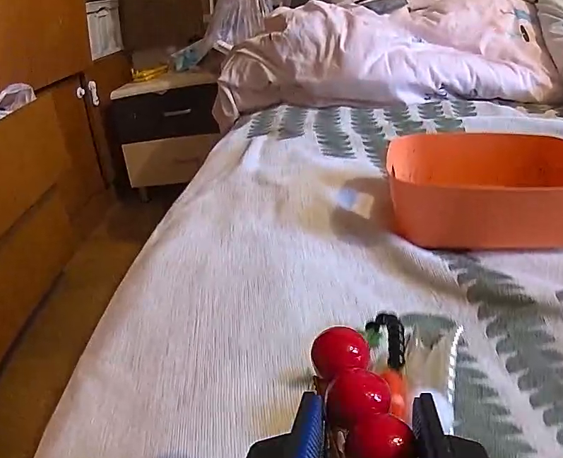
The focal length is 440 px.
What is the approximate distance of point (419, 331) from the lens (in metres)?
0.28

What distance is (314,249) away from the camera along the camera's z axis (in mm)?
374

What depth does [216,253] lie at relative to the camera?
38.9cm

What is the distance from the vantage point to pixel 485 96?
77.8cm

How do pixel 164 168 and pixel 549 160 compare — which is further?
pixel 164 168

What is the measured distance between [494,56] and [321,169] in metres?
0.59

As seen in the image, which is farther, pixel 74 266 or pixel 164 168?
pixel 164 168

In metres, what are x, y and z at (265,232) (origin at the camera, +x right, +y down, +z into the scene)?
(-0.014, 0.003, 0.404)

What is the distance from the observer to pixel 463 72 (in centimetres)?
75.1

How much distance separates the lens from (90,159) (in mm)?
1440

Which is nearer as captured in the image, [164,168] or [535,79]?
[535,79]

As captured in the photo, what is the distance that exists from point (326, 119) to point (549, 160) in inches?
15.77

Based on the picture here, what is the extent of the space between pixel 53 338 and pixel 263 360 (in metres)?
0.94

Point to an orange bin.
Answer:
(492, 189)

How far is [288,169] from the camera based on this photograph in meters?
0.53

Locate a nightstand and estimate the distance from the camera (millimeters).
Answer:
[160, 133], 1437 millimeters

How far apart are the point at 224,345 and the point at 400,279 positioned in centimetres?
14.7

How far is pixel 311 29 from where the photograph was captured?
0.79 metres

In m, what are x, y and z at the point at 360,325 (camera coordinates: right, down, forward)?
(0.053, 0.065, 0.287)
